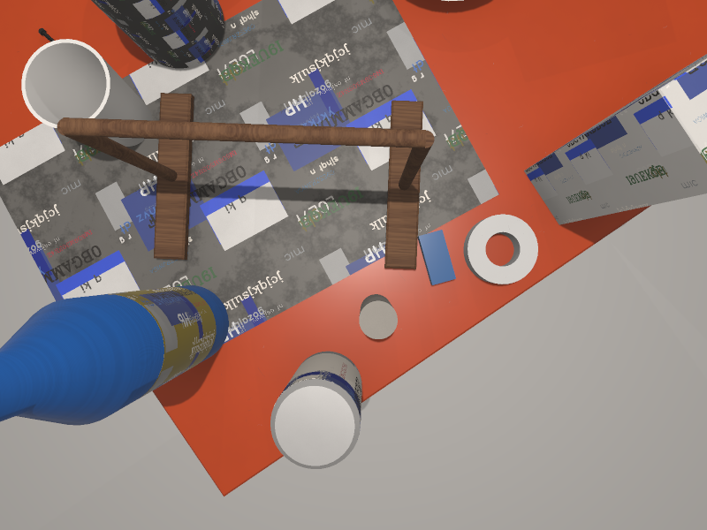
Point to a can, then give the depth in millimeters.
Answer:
[319,412], 345 millimeters

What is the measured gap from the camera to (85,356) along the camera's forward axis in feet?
0.835

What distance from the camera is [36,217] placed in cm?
47.5

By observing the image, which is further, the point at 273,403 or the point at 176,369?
the point at 273,403

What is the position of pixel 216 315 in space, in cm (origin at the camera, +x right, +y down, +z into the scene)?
(-12.5, 4.7, 43.8)

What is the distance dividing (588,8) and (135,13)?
1.339ft

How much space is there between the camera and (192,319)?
379 mm

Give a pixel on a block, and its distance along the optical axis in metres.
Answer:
(437, 257), 0.453 metres

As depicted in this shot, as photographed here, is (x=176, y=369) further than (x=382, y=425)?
No

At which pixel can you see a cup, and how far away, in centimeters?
(78, 87), 42.7 centimeters

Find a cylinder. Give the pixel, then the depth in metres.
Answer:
(377, 317), 0.378 metres

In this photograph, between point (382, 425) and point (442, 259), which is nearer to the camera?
point (442, 259)

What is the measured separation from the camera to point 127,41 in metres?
0.474

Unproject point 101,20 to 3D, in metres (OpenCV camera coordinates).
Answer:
(-0.250, -0.242, 0.474)

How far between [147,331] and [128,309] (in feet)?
0.059

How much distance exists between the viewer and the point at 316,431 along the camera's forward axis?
0.346 m

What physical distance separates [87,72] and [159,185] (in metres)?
0.111

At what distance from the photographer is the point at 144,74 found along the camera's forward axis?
1.550 feet

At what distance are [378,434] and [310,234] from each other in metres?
0.975

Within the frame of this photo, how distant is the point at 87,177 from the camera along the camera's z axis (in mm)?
474

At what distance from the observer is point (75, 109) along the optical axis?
43.1cm
